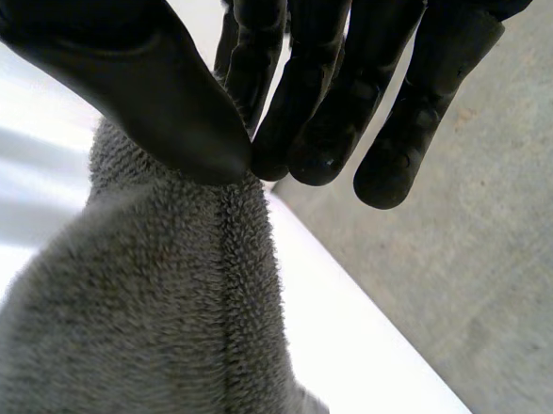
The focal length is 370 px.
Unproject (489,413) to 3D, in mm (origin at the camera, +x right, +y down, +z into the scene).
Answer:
(353, 343, 615)

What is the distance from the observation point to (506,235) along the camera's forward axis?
652mm

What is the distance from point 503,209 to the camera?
0.663 meters

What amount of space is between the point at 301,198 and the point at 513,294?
20.48 inches

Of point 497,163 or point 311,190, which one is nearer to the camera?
point 497,163

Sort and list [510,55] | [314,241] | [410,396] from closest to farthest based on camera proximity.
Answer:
[410,396]
[510,55]
[314,241]

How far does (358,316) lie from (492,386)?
9.45 inches

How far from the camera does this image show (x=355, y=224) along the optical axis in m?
0.862

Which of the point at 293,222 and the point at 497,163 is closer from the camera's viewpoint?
the point at 497,163

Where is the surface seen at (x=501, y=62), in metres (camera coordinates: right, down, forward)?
(0.430, -0.276, 0.716)

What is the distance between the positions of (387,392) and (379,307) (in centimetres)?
26.5

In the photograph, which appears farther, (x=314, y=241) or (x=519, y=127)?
(x=314, y=241)

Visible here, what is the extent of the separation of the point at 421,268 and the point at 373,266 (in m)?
0.105

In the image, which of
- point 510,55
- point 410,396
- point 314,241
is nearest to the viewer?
point 410,396

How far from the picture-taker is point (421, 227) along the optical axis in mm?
757

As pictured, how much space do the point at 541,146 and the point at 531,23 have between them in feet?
0.785

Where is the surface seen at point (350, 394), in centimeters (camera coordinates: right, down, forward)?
(9.5, 24.1, 47.3)

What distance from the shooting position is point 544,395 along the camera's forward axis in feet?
1.886

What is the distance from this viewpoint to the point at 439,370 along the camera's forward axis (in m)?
0.679

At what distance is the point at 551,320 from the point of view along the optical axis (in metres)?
0.587

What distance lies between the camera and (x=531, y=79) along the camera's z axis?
67.4cm

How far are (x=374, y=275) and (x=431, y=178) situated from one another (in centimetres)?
23.5

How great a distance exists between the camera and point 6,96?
64.4cm
